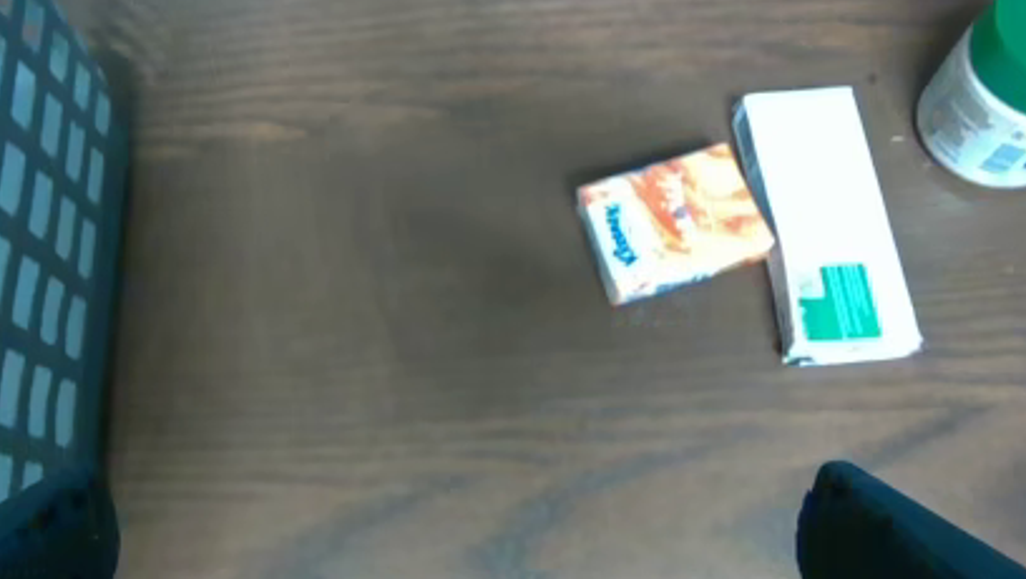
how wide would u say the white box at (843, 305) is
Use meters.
0.049 m
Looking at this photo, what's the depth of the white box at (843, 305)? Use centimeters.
34.2 cm
